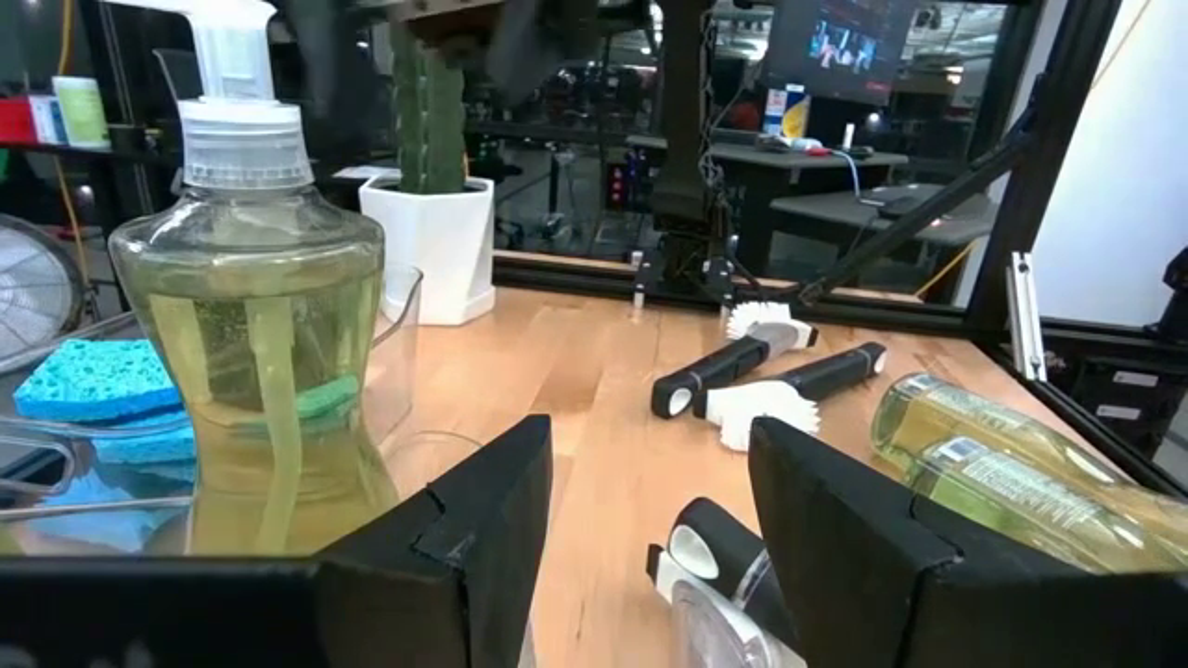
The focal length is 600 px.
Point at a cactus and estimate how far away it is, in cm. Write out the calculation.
Pixel: (431, 117)
Endpoints: (394, 109), (461, 107)
Size in pixels = √((461 - 394)² + (109 - 107)²) = 67 px
True size ≈ 6.3 cm
Distance from the camera = focal length · true size / size in pixels = 600 · 6.3 / 67 = 56.4 cm
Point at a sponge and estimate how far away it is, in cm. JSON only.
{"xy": [101, 381], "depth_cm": 31.3}
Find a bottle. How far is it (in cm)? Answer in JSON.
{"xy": [249, 268], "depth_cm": 14.3}
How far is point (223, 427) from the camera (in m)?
0.161
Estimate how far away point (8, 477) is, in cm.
33.7
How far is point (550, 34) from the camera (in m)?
0.254
